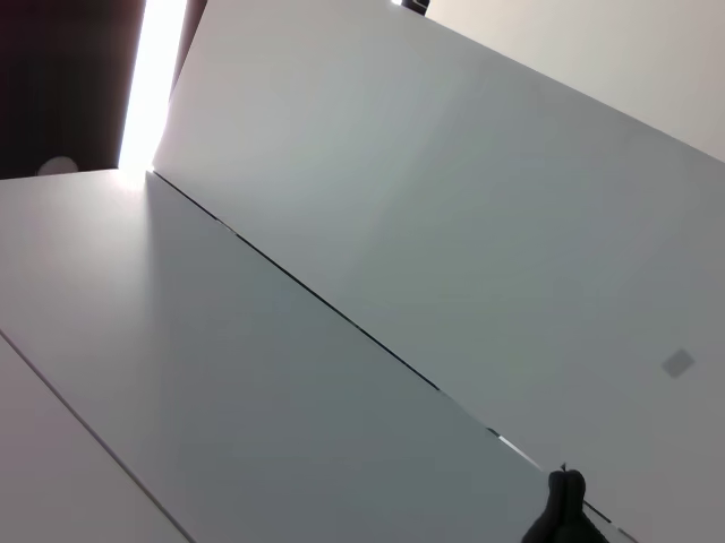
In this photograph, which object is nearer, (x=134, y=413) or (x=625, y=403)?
(x=134, y=413)

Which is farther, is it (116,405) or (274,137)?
(274,137)

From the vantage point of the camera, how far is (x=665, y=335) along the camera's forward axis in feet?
2.147

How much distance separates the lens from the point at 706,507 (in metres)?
0.656

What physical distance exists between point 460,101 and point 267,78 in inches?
10.36

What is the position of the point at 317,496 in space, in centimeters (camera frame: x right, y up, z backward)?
(-3.1, -18.5, -57.8)

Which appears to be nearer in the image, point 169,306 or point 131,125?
point 169,306

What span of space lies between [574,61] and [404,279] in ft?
0.992

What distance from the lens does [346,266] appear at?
33.01 inches

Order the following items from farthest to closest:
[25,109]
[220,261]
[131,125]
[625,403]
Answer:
[25,109] → [131,125] → [220,261] → [625,403]

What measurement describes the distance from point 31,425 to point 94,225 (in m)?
0.342

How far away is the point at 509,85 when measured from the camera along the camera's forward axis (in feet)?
2.294

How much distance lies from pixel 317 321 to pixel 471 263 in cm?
19.6

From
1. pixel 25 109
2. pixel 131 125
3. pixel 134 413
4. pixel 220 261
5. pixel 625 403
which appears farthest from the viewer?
pixel 25 109

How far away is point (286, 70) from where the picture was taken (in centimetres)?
84.4

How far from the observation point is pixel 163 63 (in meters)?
0.929

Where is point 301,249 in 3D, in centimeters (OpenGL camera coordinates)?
(-6.7, 3.2, -87.2)

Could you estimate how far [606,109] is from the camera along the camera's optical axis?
65.5 cm

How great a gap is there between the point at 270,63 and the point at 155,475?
0.529 m

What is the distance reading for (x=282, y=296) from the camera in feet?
2.737

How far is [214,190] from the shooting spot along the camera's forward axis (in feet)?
3.081

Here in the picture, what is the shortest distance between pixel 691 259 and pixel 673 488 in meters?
0.223

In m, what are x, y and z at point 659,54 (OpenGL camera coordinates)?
(0.311, 0.225, -0.710)
